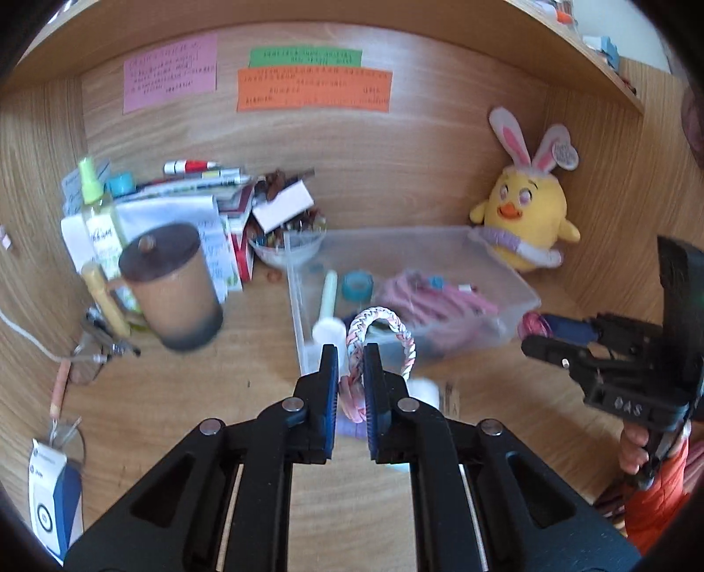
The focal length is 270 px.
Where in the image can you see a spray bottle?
[99, 220]

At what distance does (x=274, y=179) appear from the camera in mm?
307

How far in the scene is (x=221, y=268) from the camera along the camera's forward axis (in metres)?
0.304

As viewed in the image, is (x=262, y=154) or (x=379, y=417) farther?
(x=262, y=154)

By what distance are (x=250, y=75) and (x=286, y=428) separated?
0.377 meters

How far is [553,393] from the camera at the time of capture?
23.4 centimetres

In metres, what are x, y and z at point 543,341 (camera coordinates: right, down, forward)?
(0.134, 0.040, 0.153)

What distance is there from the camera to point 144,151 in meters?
0.266

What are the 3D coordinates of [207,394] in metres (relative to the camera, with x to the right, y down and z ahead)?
(-0.139, 0.106, 0.219)

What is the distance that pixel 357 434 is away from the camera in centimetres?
19.3

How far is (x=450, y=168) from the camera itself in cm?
40.6

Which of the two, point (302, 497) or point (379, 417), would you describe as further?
point (302, 497)

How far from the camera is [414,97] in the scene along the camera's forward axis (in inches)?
12.52

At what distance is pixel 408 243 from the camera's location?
0.346m

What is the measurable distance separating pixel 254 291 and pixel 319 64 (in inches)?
12.32

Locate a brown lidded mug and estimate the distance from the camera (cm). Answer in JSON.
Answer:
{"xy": [173, 285], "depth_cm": 19.8}

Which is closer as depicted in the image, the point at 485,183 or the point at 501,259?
the point at 501,259

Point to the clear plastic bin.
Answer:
(505, 272)

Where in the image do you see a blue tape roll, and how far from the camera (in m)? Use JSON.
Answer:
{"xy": [357, 284], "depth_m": 0.325}

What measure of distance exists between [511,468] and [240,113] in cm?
40.7

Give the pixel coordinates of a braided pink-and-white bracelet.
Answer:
(386, 327)

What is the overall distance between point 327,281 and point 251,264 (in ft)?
0.359
